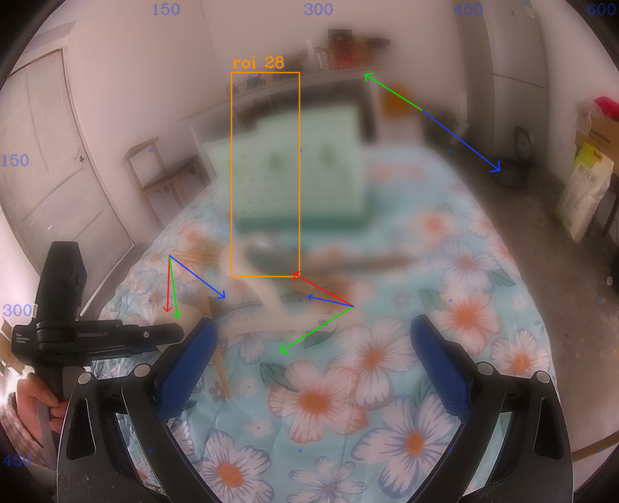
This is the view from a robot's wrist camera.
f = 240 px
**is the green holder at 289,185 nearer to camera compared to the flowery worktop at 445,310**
Nope.

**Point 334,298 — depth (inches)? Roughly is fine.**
Approx. 8in.

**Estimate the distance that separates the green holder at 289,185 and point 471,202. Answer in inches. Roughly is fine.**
Approx. 9in.

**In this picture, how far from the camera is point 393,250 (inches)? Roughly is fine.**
Approx. 9in.

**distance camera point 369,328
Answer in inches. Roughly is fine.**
Approx. 7in.

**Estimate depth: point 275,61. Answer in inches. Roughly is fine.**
Approx. 66in.

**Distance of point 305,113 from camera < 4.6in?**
Nope.

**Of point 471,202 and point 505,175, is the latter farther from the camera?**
Yep.

